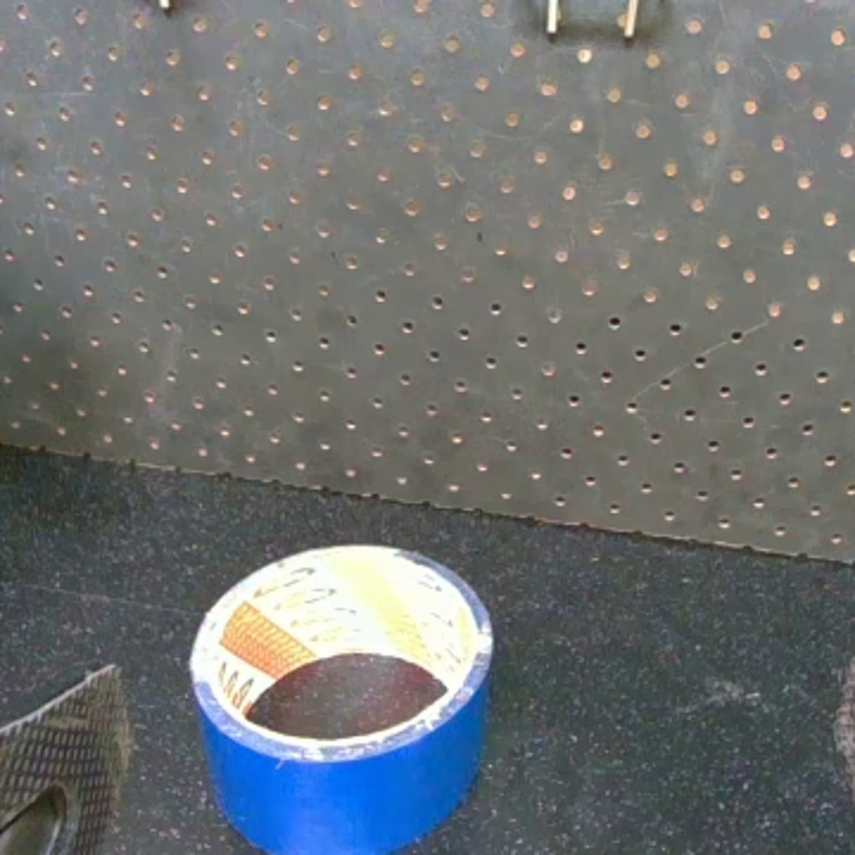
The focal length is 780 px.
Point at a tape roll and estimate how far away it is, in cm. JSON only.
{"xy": [343, 637], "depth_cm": 28.5}
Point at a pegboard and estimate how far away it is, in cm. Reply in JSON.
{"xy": [765, 276], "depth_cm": 30.5}
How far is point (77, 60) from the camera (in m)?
0.323
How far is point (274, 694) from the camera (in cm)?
27.2
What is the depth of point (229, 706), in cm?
21.4
